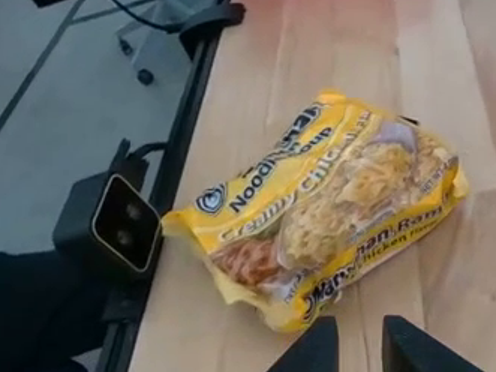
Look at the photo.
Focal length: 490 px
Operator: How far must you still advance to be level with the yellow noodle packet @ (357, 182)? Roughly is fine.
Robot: 0.12 m
